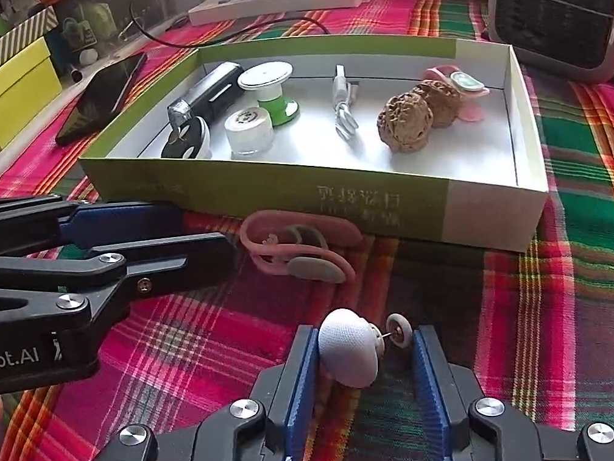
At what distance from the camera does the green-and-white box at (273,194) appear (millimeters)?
156 millimeters.

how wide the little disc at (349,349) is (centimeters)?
1.9 centimeters.

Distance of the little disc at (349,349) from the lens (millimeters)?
106 millimeters.

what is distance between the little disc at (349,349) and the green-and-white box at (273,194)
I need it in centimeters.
7.9 centimeters.

